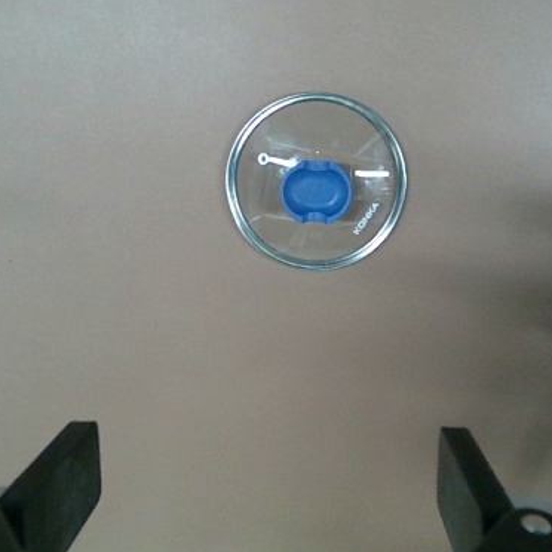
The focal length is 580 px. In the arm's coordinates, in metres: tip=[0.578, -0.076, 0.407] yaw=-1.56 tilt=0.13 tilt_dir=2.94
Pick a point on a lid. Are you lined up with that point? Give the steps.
Lid: pixel (316, 172)
Where the gripper would land: (306, 217)
Offset right in the image: about 0.011 m
Offset up in the image: about 0.050 m
Image right, in the arm's axes = (cos(yaw), sin(yaw)) = (cos(-1.56), sin(-1.56)) = (0.011, -1.000)
Image up, in the arm's axes = (-sin(yaw), cos(yaw)) = (1.000, 0.011)
Move = offset right * image right + offset up * image up = 0.011 * (0.011, -1.000) + 0.050 * (1.000, 0.011) = (0.050, -0.010) m
Goal = tip + move = (0.578, -0.076) + (0.050, -0.010) = (0.628, -0.086) m
Distance to move = sqrt(0.050^2 + (-0.010)^2) = 0.051 m
Lined up (within 0.02 m)? 0.051 >= 0.02, so no
